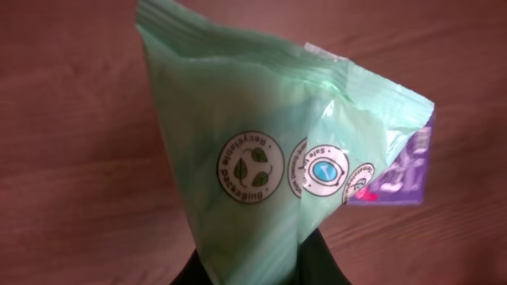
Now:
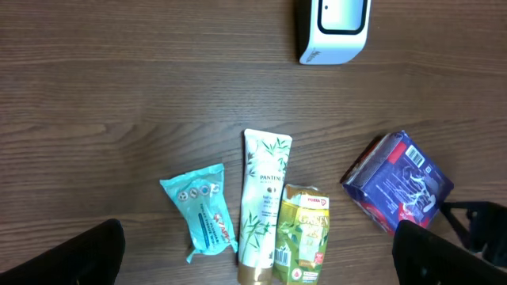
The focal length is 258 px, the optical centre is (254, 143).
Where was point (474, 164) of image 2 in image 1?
[489, 81]
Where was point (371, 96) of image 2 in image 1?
[372, 11]
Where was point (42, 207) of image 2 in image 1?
[32, 162]
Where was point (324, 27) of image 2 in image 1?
out of view
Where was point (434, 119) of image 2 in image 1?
[445, 33]
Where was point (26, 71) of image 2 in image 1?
out of view
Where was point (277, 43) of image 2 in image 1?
out of view
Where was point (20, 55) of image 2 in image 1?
out of view
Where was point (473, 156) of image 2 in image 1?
[488, 72]
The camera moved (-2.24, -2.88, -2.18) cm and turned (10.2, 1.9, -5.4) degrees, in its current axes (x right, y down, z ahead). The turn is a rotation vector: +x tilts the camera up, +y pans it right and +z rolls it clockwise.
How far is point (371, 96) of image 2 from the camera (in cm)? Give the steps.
Match in image 1: (372, 11)
Lens distortion: small
Without the rotation = (372, 11) rotated by (-10.2, -1.9, 5.4) degrees = (363, 76)
Shift in y = 76 - 96 = -20 px
Pixels from centre = 76 - 143 = -67 px
Depth = (focal length * move down - pixels from centre * move ahead) / shift = (258 * (-2.88) - (-67) * (-2.18)) / (-20) = (-743.04 - 146.06) / (-20) = -889.1 / (-20) = 44.5 cm
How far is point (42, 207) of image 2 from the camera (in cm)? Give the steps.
Match in image 1: (32, 162)
Lens distortion: small
Without the rotation = (32, 162) rotated by (-10.2, -1.9, 5.4) degrees = (8, 188)
Shift in x = 8 - 42 = -34 px
Pixels from centre = 8 - 254 = -246 px
Depth = (focal length * move right - pixels from centre * move ahead) / shift = (258 * (-2.24) - (-246) * (-2.18)) / (-34) = (-577.92 - 536.28) / (-34) = -1114.2 / (-34) = 32.8 cm
